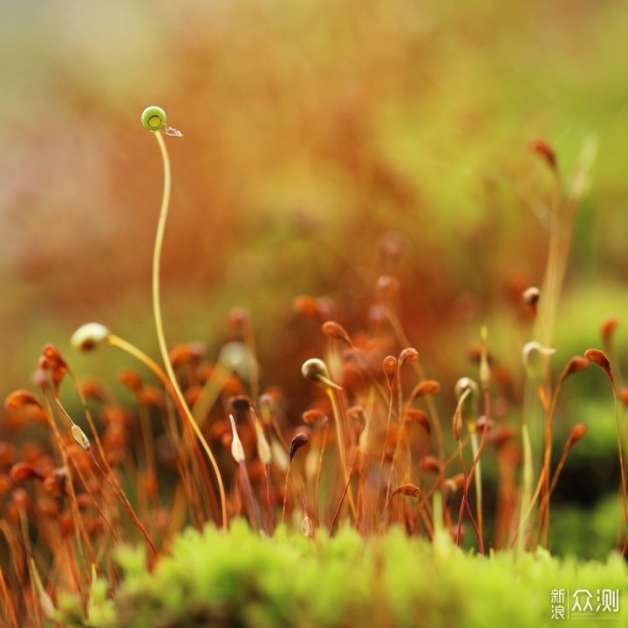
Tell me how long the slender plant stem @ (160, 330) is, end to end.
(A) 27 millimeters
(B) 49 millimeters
A

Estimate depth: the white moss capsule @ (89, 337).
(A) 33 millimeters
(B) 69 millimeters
B

